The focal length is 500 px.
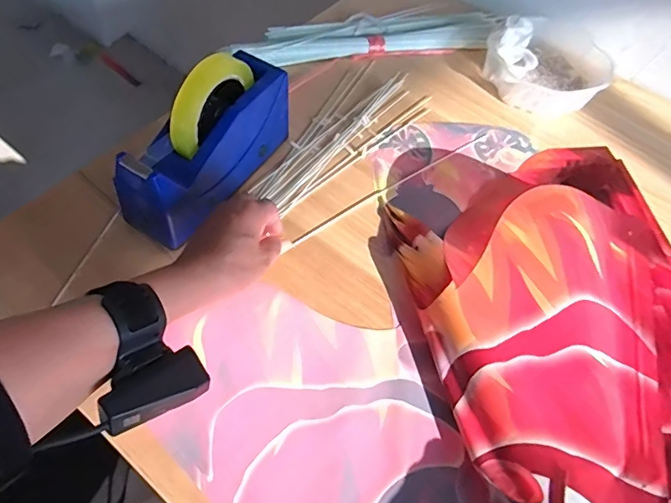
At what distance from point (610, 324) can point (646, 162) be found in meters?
0.29

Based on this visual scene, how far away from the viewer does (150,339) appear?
0.33m

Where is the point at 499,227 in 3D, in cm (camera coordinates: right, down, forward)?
(14.9, -2.2, 46.3)

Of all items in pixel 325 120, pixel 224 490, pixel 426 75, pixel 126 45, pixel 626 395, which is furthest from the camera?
pixel 126 45

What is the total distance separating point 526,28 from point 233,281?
20.84 inches

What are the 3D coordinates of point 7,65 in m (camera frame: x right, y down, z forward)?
(-0.947, -0.537, 1.379)

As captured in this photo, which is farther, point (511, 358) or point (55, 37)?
point (55, 37)

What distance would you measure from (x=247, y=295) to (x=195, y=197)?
0.346 feet

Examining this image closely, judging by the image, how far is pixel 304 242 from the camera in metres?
0.51

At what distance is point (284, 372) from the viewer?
17.11 inches

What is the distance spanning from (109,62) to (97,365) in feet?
4.12

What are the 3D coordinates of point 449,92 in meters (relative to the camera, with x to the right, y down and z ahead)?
(0.151, -0.212, 0.672)

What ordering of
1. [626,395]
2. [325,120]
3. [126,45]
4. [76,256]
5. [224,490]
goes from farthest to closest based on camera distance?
[126,45]
[325,120]
[76,256]
[626,395]
[224,490]

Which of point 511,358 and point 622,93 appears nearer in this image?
point 511,358

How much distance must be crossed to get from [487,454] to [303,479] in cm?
14.7

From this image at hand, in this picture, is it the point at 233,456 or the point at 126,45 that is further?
the point at 126,45

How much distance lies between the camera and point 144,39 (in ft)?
4.37

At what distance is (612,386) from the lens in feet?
1.38

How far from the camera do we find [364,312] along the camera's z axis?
48.0cm

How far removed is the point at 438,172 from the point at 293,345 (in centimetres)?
27.7

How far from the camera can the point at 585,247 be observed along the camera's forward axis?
1.565ft

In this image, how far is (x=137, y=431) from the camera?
0.38 m

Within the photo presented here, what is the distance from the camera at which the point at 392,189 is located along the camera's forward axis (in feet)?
1.85
